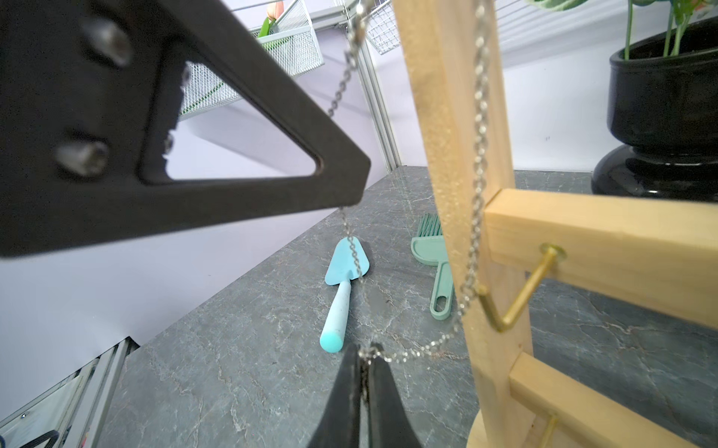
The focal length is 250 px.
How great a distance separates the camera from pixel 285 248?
55.7 centimetres

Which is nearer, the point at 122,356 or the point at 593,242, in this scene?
the point at 593,242

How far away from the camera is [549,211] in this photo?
71 mm

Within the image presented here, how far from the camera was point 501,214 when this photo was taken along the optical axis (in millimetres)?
78

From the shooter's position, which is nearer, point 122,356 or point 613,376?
point 613,376

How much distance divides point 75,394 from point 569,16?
2.964ft

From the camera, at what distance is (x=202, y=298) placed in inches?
21.14

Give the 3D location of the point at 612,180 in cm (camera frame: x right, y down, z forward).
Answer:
(20.6, -2.9, 20.5)

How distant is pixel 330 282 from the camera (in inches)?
14.92

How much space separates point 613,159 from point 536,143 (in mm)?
250

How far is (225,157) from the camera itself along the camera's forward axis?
20.75 inches

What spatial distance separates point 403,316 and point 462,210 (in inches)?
9.51

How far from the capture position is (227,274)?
0.556 metres

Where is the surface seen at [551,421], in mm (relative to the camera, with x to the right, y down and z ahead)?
(83, 83, 110)

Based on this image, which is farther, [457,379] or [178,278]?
[178,278]

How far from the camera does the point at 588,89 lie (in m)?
0.355

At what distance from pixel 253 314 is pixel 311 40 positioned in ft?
1.455

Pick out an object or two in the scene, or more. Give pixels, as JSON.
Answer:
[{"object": "small gold hook", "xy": [513, 305]}]
